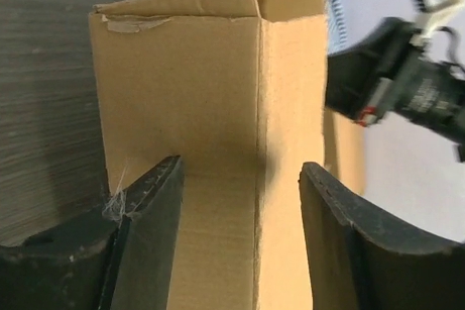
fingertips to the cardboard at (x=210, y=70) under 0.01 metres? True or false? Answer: False.
